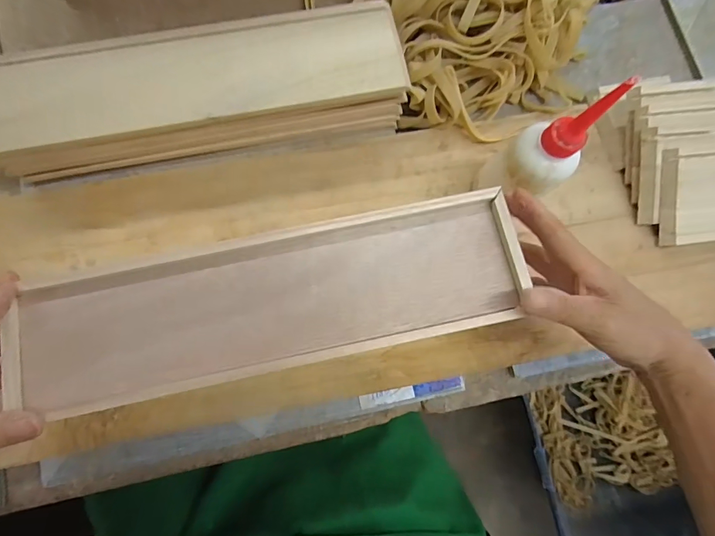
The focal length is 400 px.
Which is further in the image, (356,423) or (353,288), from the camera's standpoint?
(356,423)

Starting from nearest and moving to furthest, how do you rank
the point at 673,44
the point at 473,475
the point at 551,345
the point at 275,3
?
1. the point at 551,345
2. the point at 275,3
3. the point at 673,44
4. the point at 473,475

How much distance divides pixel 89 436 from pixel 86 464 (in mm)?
28

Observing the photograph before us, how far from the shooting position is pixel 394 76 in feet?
1.217

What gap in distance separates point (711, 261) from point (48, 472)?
26.41 inches

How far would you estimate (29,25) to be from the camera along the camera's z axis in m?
0.423

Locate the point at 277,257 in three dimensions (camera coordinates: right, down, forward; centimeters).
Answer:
(-6.3, -0.8, 30.6)

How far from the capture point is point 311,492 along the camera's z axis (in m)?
0.418

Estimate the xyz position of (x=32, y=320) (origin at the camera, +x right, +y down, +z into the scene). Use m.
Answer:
(-0.240, 0.039, 0.275)

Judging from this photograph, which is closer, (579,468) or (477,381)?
(477,381)

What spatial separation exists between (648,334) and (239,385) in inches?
12.53

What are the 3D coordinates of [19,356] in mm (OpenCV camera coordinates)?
(-244, 64, 268)

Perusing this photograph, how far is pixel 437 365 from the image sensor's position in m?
0.394

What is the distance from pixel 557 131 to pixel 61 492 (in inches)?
20.69

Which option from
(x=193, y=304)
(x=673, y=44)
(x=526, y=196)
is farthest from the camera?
(x=673, y=44)

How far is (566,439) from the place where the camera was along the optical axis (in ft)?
3.508

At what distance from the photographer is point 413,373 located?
38.8 cm

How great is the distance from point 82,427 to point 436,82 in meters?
0.472

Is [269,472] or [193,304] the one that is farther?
[269,472]

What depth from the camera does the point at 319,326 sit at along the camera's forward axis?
299 millimetres

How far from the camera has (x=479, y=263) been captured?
327 millimetres

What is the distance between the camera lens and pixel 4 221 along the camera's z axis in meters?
0.362

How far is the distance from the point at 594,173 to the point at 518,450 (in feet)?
2.814
